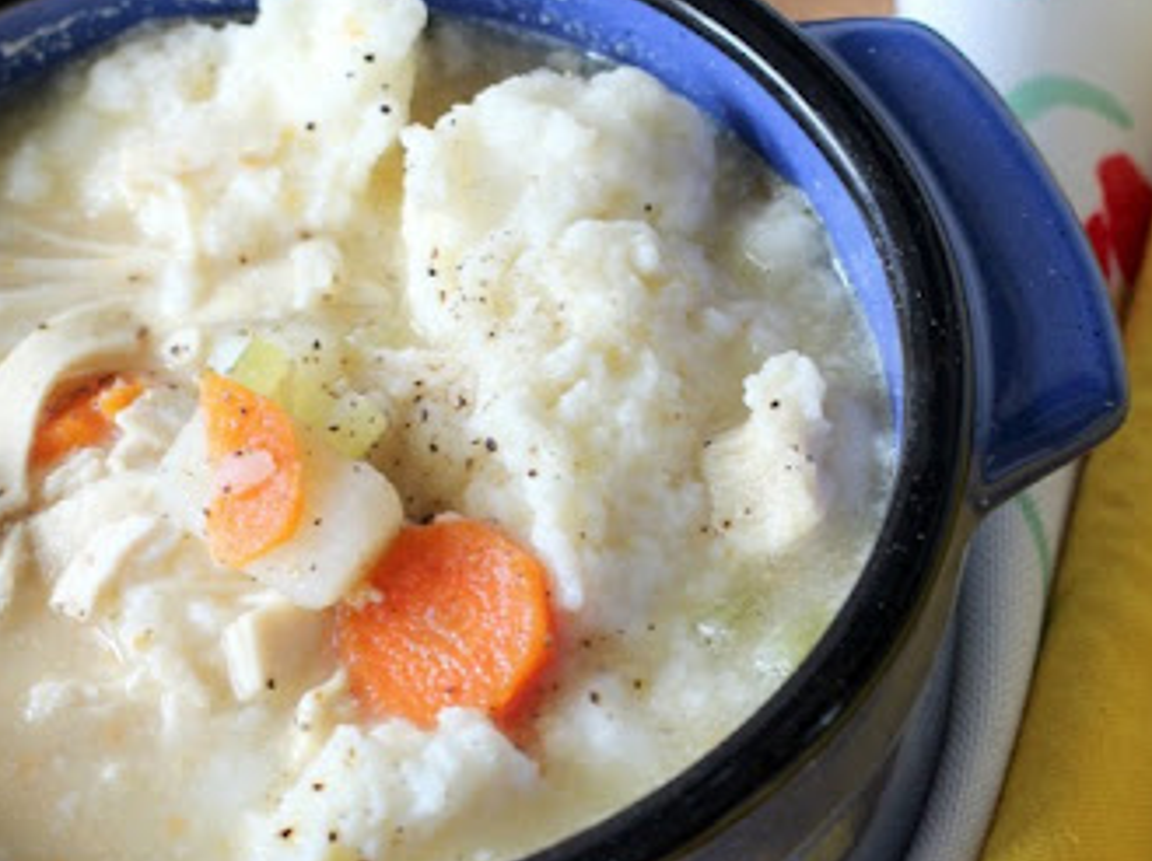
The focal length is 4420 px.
Length of the bowl handle at (x=999, y=250) in centimeters?
=> 5.5
Would you mind estimating how wide the sliced carrot at (x=449, y=624) is in centimeters?
=> 2.5
